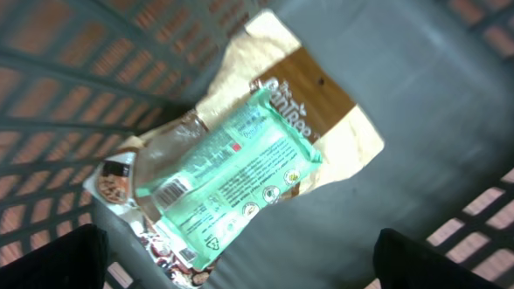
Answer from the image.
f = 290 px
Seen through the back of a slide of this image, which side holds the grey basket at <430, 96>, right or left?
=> left
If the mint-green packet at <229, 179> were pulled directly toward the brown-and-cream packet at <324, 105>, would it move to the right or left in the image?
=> right
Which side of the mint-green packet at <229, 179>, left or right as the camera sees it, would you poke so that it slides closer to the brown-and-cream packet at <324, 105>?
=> left
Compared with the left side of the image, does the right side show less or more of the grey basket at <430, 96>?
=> more
